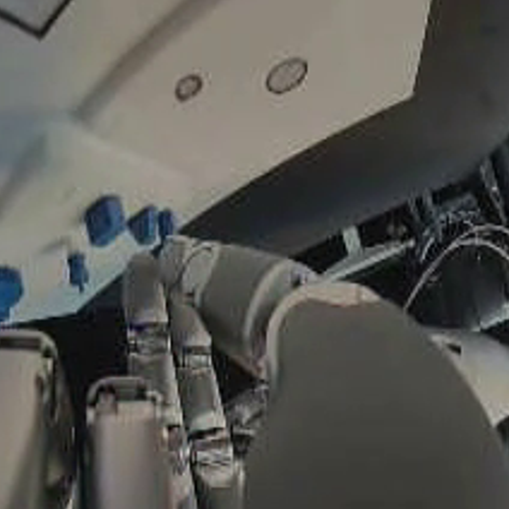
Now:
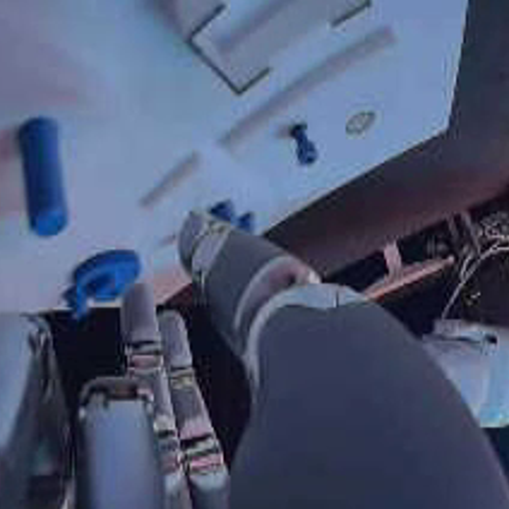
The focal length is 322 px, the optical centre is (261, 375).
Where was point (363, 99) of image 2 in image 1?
[289, 39]
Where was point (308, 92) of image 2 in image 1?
[192, 25]
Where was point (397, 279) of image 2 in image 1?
[357, 261]
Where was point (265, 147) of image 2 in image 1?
[141, 112]
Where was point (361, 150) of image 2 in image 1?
[297, 120]
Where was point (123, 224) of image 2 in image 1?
out of view
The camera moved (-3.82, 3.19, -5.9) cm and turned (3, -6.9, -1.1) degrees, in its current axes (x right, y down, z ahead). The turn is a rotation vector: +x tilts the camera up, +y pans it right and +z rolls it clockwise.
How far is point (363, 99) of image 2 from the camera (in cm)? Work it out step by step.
Match in image 1: (289, 39)
Lens distortion: too large to triangulate
Depth by eye ≈ 17.7 cm
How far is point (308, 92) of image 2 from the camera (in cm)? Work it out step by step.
Match in image 1: (192, 25)
Lens distortion: too large to triangulate
Depth by eye ≈ 15.5 cm
